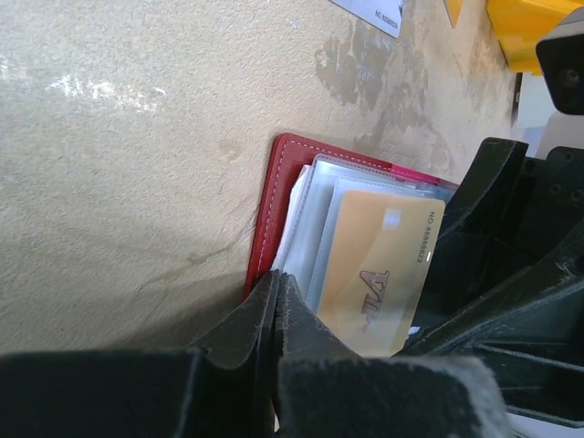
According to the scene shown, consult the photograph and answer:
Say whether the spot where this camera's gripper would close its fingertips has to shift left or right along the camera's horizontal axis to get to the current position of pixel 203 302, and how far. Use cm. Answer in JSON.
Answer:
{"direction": "left", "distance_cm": 2.6}

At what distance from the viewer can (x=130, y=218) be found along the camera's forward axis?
0.327ft

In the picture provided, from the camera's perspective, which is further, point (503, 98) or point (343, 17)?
point (503, 98)

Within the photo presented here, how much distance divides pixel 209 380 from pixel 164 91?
0.09 metres

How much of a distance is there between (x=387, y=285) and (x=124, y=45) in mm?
135

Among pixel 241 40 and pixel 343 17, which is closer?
pixel 241 40

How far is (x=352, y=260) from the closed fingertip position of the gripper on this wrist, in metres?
0.03

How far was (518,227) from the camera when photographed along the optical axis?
17.3 centimetres

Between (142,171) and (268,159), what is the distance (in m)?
0.05

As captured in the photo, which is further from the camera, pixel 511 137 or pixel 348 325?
pixel 511 137

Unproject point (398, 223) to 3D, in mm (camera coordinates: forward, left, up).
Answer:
(157, -44, 0)

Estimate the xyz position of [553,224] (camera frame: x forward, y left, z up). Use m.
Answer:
(0.157, -0.114, -0.001)

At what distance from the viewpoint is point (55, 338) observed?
3.58 inches

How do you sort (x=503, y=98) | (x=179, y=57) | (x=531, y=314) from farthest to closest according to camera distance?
(x=503, y=98), (x=531, y=314), (x=179, y=57)

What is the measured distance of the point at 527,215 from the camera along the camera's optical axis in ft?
0.55

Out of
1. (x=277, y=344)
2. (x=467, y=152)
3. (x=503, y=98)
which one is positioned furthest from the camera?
(x=503, y=98)

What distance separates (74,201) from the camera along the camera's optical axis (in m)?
0.09

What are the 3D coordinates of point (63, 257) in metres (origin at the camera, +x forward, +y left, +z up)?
(0.088, 0.059, -0.009)

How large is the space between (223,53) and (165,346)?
0.10 meters

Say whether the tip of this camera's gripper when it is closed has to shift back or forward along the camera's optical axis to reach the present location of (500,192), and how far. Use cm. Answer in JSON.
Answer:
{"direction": "forward", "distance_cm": 2.4}

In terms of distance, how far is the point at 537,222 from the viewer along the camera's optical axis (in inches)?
6.45

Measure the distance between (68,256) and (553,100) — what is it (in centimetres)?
21.2

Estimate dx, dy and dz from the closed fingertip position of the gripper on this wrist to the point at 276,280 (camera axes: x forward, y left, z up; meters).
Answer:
(-0.018, 0.000, 0.003)

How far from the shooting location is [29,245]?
0.08m

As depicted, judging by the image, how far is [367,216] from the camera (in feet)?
0.50

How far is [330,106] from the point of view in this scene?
0.16 meters

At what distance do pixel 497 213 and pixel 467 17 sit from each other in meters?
0.18
